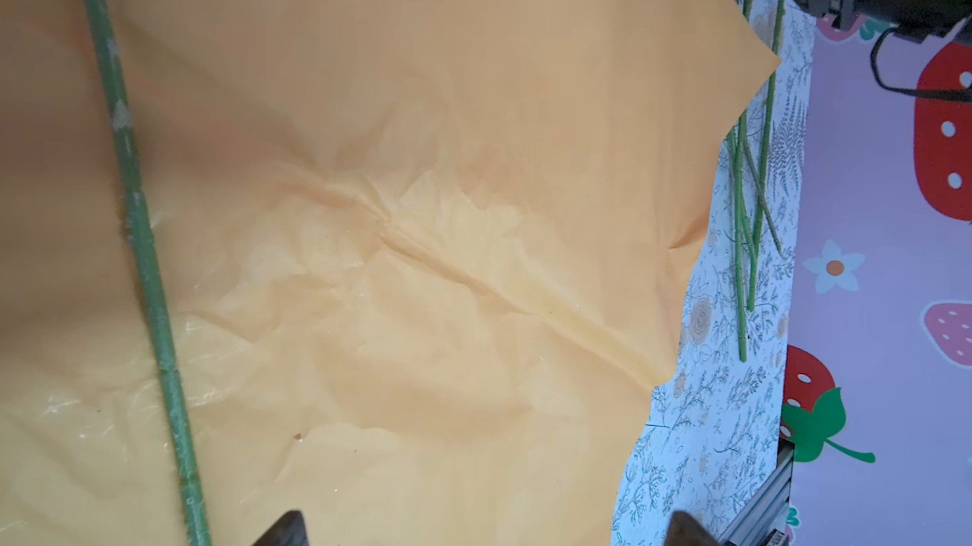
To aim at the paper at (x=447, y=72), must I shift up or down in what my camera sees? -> up
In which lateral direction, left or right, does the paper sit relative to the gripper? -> left
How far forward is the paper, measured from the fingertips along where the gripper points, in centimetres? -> 14.5 centimeters
